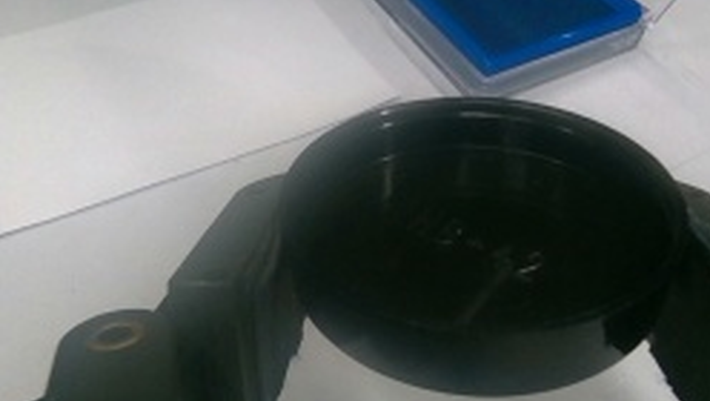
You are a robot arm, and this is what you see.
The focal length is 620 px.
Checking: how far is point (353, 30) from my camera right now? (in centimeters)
About 23.9 cm.
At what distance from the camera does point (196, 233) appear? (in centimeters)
Depth: 17.8 cm.
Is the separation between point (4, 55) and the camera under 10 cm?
No.
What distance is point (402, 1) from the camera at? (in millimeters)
I'd estimate 235 mm.
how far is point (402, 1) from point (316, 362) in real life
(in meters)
It comes to 0.143 m.
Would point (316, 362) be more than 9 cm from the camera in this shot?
Yes.
